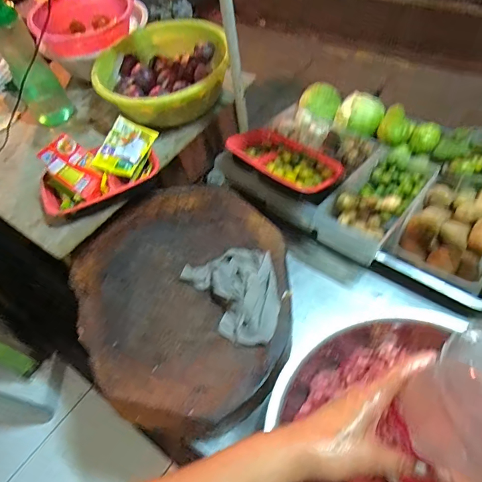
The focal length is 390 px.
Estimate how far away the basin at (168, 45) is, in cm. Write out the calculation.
Opposite edges: (91, 70), (227, 69)
Actual span ≈ 30.0 cm
Apparent span = √((227 - 91)² + (70 - 69)²) = 136 px
Depth = focal length × actual span / apparent span = 390 × 30.0 / 136 = 86.0 cm
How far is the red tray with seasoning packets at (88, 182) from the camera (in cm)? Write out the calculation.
Opposite edges: (40, 181), (158, 136)
Actual span ≈ 23.8 cm
Apparent span = √((158 - 40)² + (181 - 136)²) = 126 px
Depth = focal length × actual span / apparent span = 390 × 23.8 / 126 = 73.7 cm
